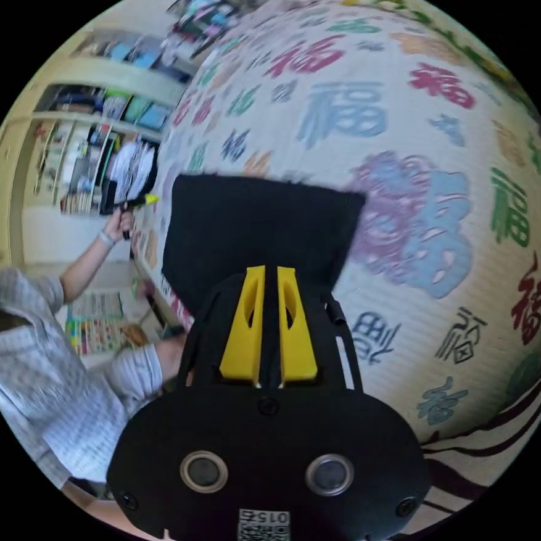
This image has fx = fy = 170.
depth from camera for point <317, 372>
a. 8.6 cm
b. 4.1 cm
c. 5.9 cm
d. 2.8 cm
c. 5.9 cm
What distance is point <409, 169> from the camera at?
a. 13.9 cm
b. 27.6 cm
a. 13.9 cm
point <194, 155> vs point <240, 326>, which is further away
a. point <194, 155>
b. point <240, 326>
a. point <194, 155>
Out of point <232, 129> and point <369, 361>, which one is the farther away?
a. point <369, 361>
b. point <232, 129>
b. point <232, 129>
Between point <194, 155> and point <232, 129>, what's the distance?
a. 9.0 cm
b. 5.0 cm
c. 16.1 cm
c. 16.1 cm
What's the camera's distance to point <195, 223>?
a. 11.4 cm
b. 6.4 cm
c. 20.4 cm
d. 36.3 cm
d. 36.3 cm
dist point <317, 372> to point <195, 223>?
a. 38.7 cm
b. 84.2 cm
a. 38.7 cm
